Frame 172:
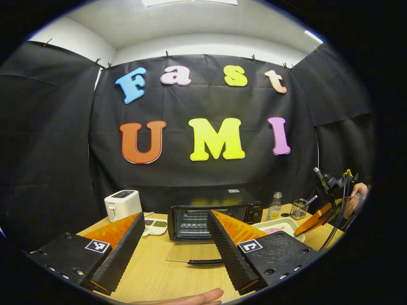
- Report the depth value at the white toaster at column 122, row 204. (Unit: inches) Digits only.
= 18.6
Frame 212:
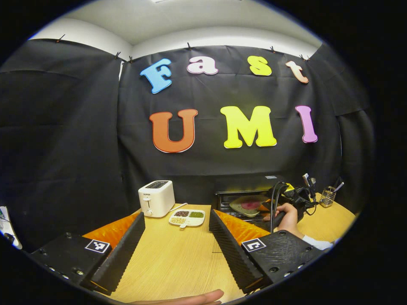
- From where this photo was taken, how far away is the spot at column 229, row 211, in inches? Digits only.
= 19.9
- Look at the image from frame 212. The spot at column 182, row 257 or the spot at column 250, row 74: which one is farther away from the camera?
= spot at column 250, row 74
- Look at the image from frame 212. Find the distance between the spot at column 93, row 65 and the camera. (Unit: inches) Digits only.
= 18.8
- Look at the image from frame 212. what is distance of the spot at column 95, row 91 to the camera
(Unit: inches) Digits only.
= 21.1
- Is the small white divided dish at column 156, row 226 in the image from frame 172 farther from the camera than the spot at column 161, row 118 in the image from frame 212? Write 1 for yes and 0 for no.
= 0
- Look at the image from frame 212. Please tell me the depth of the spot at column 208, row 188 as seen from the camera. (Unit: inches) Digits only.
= 29.9
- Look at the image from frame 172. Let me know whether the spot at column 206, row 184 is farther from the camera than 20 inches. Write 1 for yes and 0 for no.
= 1
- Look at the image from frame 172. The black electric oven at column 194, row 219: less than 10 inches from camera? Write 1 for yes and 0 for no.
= 0
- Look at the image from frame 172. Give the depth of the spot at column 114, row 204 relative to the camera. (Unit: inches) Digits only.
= 17.8
